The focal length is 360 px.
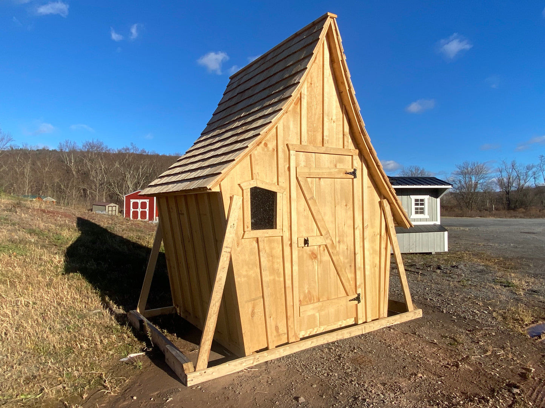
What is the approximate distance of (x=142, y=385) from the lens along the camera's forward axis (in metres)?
4.26

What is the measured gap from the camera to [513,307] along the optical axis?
736 cm

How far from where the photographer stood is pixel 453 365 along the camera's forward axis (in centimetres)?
471

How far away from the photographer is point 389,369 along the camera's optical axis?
4.61 m

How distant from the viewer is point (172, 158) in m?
71.3

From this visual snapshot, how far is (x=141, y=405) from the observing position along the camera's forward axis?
382cm

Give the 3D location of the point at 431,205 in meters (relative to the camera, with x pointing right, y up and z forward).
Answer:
(7.39, -0.08, 16.64)

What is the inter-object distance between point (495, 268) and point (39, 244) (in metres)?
14.6

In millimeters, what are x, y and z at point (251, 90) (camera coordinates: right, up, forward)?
(-375, 2054, 6461)

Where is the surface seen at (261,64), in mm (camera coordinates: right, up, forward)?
(-207, 2641, 6777)

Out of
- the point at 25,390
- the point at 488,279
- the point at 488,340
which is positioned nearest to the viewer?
the point at 25,390

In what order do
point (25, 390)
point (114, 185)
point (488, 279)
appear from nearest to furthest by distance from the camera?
point (25, 390) < point (488, 279) < point (114, 185)

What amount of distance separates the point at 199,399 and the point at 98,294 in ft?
15.0

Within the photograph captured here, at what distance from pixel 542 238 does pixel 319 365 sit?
2479 centimetres

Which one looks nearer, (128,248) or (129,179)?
(128,248)

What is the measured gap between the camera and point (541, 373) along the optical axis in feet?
14.7

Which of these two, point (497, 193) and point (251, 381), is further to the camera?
point (497, 193)

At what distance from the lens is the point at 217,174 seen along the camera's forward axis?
422 cm

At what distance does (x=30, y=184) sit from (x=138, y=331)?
51770 mm

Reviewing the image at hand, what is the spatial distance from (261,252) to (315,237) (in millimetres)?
943

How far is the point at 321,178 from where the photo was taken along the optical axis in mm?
5336

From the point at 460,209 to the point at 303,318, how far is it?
63.0 m

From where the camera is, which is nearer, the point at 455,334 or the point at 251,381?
the point at 251,381
